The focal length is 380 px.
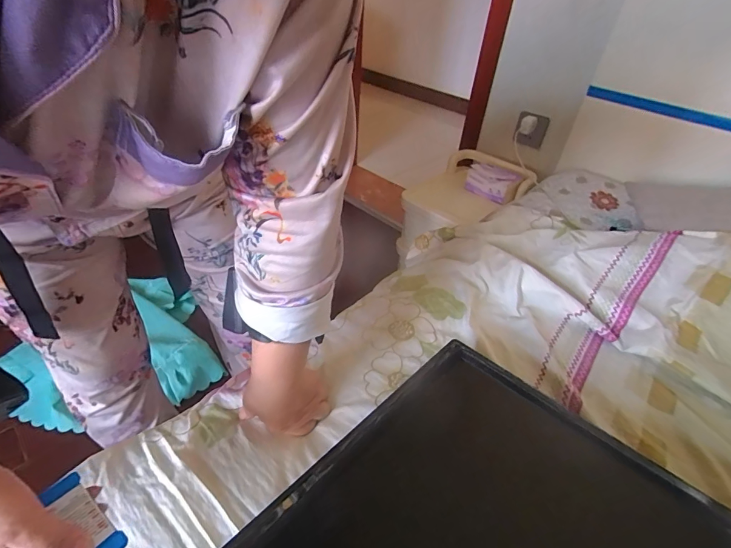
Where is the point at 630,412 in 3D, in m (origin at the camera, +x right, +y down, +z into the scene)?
(0.350, 0.183, 0.502)

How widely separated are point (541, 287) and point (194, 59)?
583 millimetres

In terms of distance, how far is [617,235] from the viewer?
0.743 meters

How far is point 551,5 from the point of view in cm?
97.3

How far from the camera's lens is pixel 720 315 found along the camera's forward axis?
605mm

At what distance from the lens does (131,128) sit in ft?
0.707

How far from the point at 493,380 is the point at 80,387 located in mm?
596

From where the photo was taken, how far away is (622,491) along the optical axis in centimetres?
35.8

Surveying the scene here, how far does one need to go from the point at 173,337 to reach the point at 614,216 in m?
1.177

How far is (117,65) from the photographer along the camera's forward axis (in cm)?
19.1

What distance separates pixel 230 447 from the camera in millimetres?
425

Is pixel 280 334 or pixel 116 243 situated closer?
pixel 280 334

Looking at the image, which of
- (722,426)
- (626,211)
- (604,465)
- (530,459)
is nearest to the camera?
(604,465)

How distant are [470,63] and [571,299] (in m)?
1.991

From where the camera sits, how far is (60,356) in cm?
53.5

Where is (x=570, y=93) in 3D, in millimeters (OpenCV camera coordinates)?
(527, -465, 975)

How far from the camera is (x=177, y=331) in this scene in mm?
1096

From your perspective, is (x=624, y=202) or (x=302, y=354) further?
(x=624, y=202)

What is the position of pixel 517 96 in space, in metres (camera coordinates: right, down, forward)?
(0.441, -0.514, 1.098)

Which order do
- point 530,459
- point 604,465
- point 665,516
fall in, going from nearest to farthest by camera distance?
point 665,516
point 604,465
point 530,459

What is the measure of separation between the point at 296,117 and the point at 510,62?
1.088m

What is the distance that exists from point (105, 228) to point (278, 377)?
0.307 meters
